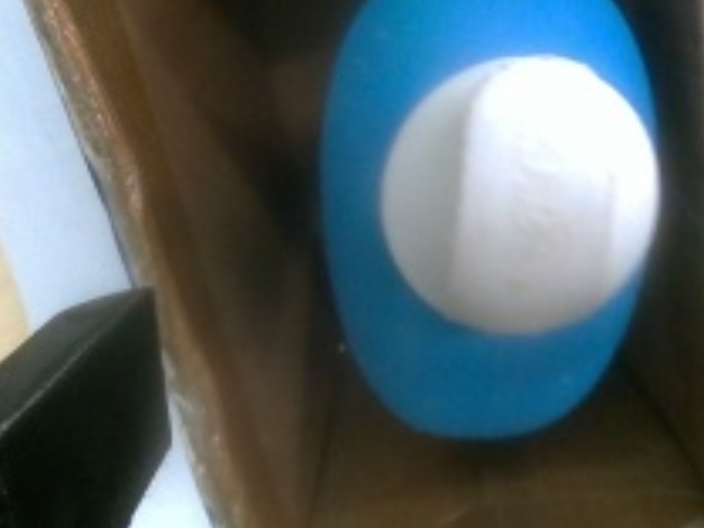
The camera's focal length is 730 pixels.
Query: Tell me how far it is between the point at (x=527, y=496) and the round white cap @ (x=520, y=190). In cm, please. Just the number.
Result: 9.8
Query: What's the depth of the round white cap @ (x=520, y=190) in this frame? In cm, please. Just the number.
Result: 8.1
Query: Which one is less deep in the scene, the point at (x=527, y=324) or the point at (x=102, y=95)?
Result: point at (x=527, y=324)
